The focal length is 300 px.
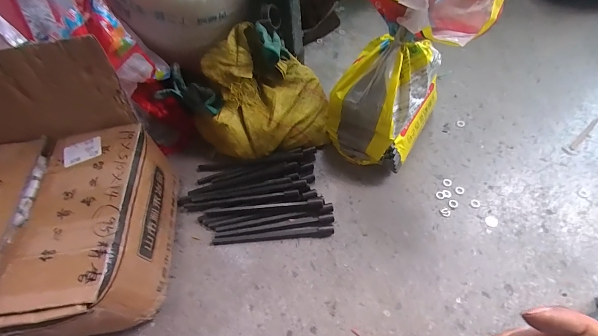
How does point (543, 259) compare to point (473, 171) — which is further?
point (473, 171)

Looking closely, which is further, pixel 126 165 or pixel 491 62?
pixel 491 62

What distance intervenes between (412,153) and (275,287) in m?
0.40

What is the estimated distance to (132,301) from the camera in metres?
0.44

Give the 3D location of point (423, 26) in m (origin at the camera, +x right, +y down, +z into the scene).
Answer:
(0.153, -0.174, 0.369)

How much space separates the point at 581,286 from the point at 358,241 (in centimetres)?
36.9

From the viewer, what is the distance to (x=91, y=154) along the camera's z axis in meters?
0.49

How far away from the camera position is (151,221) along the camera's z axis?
478 millimetres

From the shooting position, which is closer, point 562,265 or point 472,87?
point 562,265

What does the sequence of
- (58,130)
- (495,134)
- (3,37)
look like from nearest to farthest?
(3,37) < (58,130) < (495,134)

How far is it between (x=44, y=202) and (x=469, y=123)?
83.2cm

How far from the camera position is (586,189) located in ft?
1.93

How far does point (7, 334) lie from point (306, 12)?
888mm

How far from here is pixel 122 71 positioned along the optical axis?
50.3 centimetres

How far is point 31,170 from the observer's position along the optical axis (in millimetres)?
485

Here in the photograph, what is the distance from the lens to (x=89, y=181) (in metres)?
0.46

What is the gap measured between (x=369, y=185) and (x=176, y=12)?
0.51 metres

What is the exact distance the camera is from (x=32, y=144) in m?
0.48

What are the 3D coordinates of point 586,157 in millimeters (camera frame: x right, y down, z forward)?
(597, -21, 626)

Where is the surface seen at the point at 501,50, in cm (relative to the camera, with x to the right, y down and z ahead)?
(55.1, -31.9, 81.8)

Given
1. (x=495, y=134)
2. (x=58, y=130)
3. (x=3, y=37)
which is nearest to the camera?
(x=3, y=37)

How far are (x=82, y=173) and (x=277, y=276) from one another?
36.2 centimetres

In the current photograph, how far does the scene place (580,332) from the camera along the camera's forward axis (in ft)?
0.52
